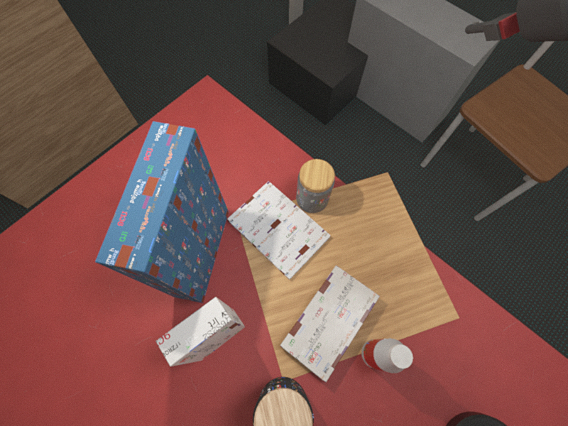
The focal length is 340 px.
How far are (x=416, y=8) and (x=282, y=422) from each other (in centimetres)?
165.9

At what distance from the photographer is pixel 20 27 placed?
1184 millimetres

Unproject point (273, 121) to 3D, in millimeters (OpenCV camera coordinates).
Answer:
(-58, -522, 1911)

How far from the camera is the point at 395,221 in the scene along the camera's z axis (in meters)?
0.687

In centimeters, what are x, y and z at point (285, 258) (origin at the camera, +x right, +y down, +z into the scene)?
(0.3, 8.8, 64.5)

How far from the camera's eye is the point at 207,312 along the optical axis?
0.450 meters

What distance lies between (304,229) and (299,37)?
1.424m

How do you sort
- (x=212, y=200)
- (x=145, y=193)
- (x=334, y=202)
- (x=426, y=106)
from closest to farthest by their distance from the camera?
(x=145, y=193), (x=212, y=200), (x=334, y=202), (x=426, y=106)

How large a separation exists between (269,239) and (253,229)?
39 mm

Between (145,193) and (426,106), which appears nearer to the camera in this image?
(145,193)

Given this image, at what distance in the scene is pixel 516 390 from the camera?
0.576m

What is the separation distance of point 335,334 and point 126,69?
6.882 ft

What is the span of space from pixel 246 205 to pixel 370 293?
0.963ft

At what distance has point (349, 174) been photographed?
5.865 ft

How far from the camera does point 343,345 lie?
572 mm

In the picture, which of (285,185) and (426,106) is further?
(426,106)

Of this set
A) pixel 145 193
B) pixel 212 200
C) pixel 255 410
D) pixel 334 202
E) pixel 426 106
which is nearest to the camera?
pixel 145 193

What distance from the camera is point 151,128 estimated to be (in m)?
0.427

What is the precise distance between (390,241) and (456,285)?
146 millimetres

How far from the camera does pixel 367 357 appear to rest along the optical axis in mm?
556

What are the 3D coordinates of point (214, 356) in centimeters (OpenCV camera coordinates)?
(-12.3, 25.3, 59.4)

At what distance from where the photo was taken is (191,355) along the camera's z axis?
0.466 m
